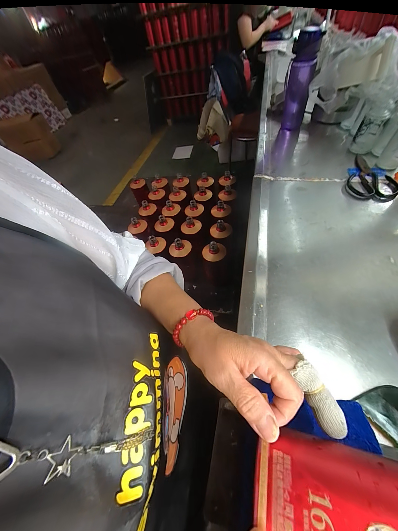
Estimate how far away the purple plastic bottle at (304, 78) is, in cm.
61.7
